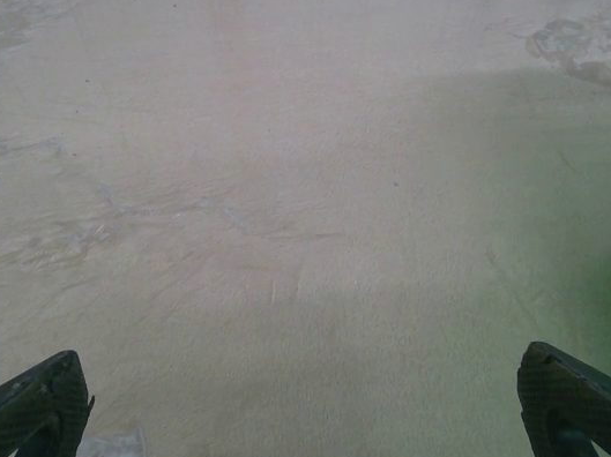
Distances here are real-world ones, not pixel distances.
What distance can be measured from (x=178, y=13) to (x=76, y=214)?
0.184 m

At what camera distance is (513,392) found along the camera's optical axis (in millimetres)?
156

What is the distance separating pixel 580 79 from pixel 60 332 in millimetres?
300

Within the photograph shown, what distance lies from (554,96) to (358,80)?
4.37 inches

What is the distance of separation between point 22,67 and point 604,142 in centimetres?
33.9

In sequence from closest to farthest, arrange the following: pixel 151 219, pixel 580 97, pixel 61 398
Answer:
pixel 61 398
pixel 151 219
pixel 580 97

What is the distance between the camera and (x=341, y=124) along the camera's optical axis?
23.9 cm

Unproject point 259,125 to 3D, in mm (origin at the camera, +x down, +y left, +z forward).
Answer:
(-55, 25, 239)

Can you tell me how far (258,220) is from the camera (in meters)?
0.201

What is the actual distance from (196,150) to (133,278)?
7.7 cm

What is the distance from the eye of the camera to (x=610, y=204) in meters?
0.206

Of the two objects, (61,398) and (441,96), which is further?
(441,96)

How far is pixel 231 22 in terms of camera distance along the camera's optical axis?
30.4cm

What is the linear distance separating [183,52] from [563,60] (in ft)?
0.779

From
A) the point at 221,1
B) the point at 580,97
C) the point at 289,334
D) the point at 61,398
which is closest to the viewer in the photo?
the point at 61,398

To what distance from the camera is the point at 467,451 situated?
146 mm

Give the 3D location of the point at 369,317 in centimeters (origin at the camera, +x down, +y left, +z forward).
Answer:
(3.4, -2.4, 17.3)

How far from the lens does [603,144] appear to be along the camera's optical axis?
230 millimetres

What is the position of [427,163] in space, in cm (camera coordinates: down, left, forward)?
(-3.2, -6.0, 22.2)

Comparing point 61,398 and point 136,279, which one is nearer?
point 61,398

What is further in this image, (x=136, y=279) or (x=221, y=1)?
(x=221, y=1)

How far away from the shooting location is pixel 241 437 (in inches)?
5.81

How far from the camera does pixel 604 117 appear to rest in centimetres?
24.2
